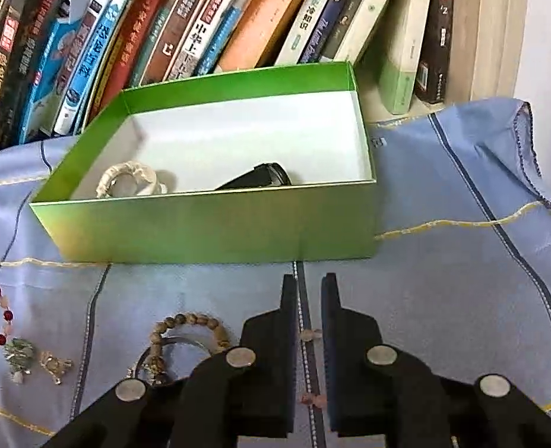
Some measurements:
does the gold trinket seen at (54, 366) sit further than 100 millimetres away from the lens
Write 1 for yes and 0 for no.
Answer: 1
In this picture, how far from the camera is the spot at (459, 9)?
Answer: 29.7 centimetres.
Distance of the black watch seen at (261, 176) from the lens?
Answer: 31.0 centimetres.
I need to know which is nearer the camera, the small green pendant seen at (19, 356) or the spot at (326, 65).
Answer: The small green pendant seen at (19, 356).
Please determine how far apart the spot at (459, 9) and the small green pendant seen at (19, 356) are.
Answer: 52.7 centimetres.
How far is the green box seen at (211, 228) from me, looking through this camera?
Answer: 25.2 centimetres.
